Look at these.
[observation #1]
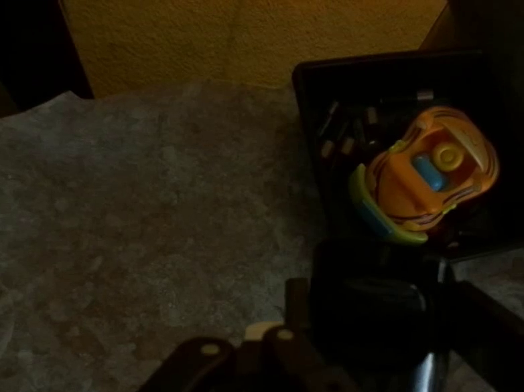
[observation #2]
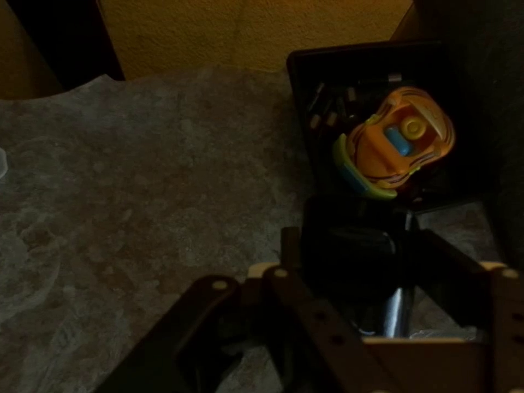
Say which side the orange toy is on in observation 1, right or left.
right

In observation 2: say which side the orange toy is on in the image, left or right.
right

